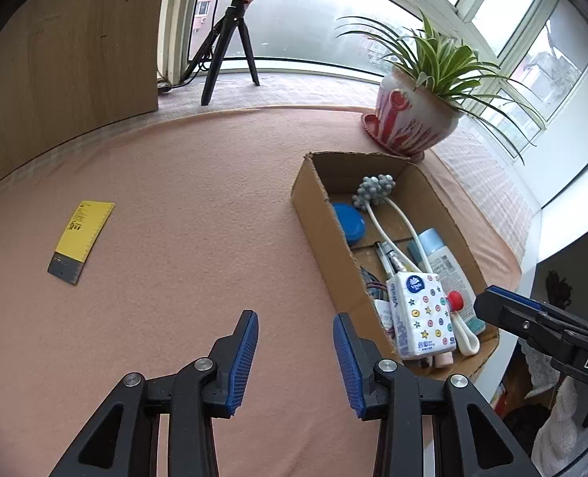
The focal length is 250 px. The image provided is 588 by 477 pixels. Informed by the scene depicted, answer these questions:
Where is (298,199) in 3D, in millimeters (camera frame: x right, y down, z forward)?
(5, -41, 259)

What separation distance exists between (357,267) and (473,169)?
658mm

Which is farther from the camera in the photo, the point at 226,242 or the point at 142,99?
the point at 142,99

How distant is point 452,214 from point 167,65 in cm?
60.7

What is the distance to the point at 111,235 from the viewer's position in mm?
200

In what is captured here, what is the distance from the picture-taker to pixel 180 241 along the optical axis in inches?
8.65

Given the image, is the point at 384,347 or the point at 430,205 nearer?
the point at 384,347

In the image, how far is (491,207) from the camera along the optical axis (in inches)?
18.89

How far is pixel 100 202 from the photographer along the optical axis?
0.694 feet

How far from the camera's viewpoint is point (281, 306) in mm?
215

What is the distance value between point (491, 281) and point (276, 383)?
0.396 m

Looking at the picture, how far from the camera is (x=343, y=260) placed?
0.193 metres

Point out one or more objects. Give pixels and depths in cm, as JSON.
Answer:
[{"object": "pink-covered table", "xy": [174, 179], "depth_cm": 25.5}]

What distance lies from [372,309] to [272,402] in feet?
0.362

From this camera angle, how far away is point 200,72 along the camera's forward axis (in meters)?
0.402

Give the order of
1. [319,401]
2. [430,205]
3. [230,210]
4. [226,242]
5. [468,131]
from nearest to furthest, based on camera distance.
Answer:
[319,401], [226,242], [230,210], [430,205], [468,131]

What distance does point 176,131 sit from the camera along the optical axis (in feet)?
0.976

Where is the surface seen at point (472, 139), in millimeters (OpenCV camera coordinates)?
(738, -427, 771)
